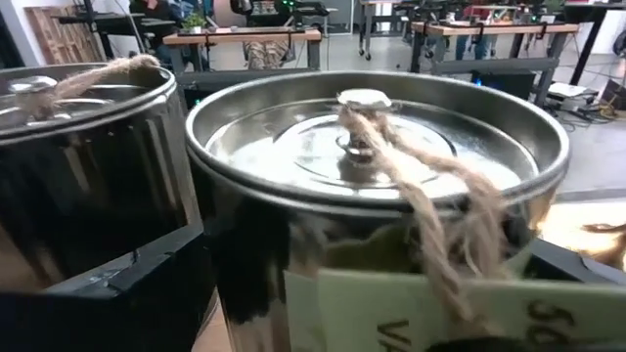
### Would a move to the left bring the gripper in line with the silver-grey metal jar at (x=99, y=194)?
Yes

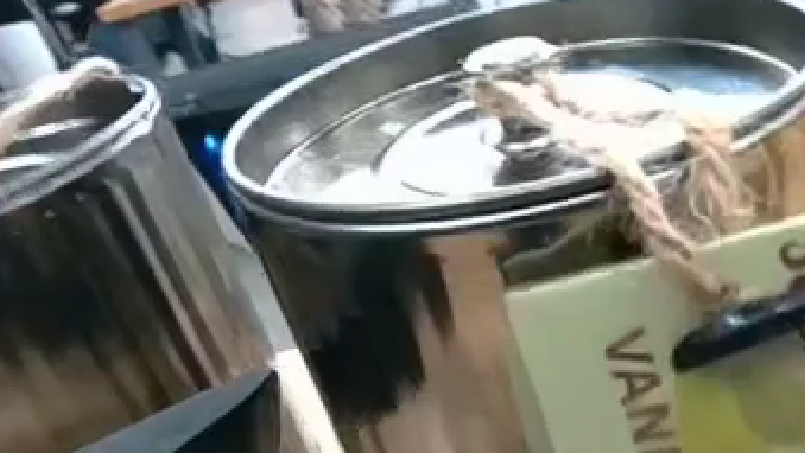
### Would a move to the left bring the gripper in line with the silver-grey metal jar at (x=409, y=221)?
Yes

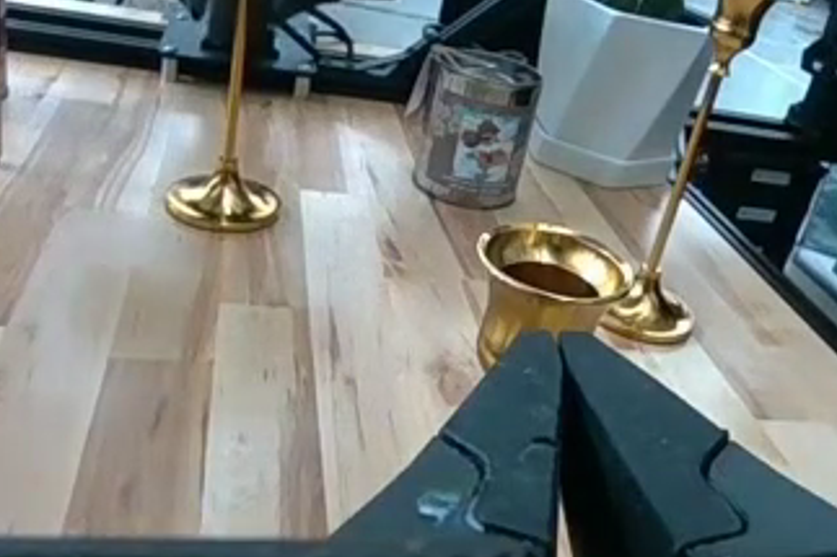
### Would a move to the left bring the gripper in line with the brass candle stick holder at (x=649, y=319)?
No

